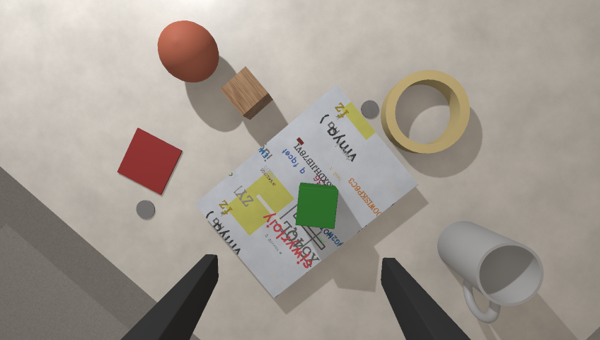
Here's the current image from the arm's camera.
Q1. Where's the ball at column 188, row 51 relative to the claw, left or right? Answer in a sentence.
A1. I'd say left.

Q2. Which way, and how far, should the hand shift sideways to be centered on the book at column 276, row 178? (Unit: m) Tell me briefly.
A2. About 0.031 m to the left.

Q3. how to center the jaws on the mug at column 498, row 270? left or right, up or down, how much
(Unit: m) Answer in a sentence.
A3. Translate 0.233 m to the right and 0.103 m down.

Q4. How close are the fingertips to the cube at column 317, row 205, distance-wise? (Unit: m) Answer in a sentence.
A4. Distance is 0.160 m.

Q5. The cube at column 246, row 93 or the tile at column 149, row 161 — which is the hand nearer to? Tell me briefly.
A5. the cube

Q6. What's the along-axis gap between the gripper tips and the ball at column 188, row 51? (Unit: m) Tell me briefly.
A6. 0.184 m more.

